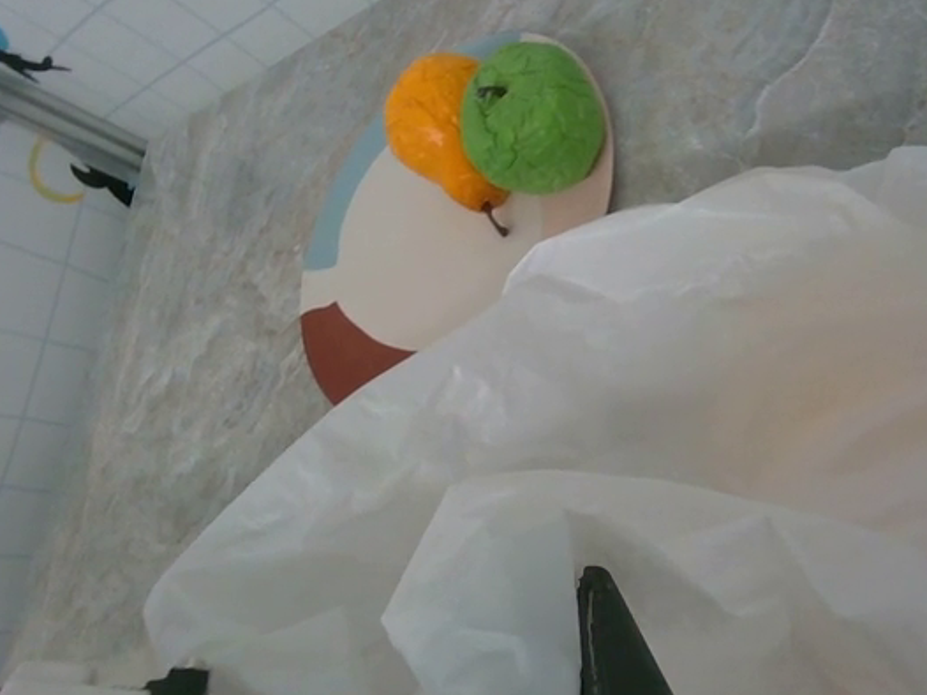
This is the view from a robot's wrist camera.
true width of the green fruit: 6.8 centimetres
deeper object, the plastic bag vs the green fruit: the green fruit
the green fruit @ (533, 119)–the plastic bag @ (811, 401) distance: 17.1 centimetres
